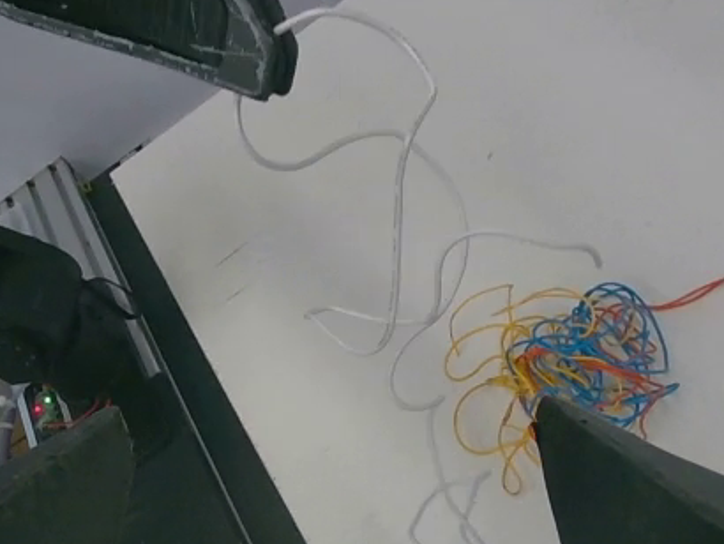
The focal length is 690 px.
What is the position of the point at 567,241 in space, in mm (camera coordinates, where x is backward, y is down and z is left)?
(-480, -20, -141)

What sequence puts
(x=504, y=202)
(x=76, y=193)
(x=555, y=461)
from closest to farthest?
(x=555, y=461) < (x=504, y=202) < (x=76, y=193)

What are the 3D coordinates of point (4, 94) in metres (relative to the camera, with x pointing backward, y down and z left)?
(-0.694, -0.177, 0.359)

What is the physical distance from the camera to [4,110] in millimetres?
703

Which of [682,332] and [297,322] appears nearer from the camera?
[682,332]

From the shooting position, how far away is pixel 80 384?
508 mm

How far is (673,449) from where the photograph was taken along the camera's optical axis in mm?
380

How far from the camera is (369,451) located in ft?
1.447

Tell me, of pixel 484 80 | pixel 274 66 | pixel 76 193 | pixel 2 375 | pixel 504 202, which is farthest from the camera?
pixel 76 193

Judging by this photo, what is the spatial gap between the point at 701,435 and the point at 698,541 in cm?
33.7

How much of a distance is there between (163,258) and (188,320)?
82mm

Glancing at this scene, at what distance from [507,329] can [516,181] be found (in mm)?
128

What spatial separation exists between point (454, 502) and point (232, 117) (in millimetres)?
450

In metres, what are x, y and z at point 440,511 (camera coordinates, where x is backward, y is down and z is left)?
(-0.404, 0.144, -0.047)

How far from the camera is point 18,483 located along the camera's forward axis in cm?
9.5

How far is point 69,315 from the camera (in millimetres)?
464

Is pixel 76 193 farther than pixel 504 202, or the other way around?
pixel 76 193

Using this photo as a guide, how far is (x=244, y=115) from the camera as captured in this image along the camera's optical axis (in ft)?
2.264

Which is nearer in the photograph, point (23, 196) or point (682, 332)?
point (682, 332)

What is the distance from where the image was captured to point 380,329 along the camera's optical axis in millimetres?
492

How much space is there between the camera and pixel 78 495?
11.3cm

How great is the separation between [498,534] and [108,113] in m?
0.612

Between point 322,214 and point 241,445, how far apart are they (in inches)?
7.97
